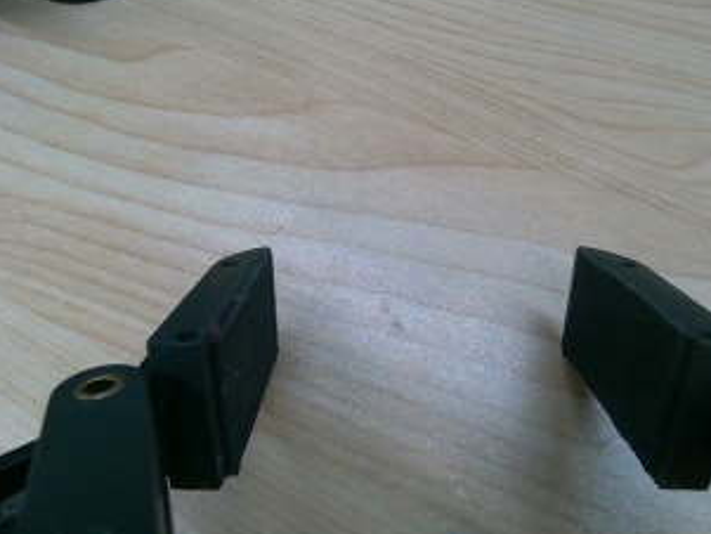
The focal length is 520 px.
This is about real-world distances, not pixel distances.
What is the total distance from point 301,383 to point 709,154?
11.7cm

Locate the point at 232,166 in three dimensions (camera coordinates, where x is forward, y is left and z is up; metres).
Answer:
(0.132, 0.031, 0.025)

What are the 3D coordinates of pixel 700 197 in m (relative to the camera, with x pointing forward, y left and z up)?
(0.121, -0.084, 0.017)

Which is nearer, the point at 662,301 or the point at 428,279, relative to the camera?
the point at 662,301

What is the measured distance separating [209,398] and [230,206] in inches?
2.71

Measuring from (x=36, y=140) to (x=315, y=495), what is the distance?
116 millimetres

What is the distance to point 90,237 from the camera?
124 millimetres

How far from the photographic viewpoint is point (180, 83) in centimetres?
14.7

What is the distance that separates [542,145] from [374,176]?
0.146 feet

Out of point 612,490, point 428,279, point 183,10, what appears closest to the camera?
point 612,490

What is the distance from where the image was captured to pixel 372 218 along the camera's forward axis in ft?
0.401

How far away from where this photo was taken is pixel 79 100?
0.477ft

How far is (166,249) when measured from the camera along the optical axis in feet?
0.397

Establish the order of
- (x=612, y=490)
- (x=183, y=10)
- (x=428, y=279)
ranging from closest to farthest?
(x=612, y=490) → (x=428, y=279) → (x=183, y=10)

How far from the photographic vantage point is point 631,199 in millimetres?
121

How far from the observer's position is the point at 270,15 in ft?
0.523

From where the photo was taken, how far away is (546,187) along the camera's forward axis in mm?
124

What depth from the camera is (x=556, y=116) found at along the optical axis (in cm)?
13.5

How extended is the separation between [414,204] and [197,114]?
0.213 ft

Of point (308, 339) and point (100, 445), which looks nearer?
point (100, 445)

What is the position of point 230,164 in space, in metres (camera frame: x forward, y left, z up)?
(0.132, 0.032, 0.026)

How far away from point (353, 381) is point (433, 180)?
2.11 inches
